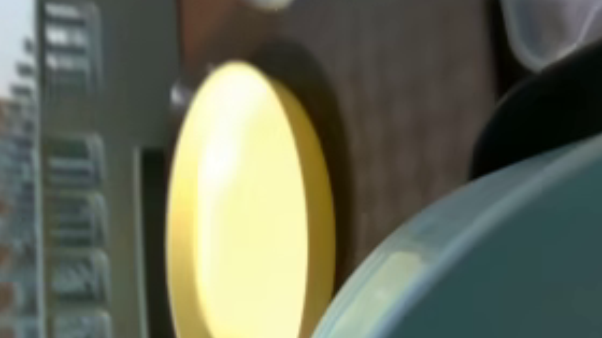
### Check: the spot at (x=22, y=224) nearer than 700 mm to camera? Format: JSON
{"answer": false}

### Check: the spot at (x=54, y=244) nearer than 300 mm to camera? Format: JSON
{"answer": false}

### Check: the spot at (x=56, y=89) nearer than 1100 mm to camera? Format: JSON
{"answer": true}

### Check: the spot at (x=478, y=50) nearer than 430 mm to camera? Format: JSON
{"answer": true}

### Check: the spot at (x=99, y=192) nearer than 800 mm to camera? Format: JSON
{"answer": true}

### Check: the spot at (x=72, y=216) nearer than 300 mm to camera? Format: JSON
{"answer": false}

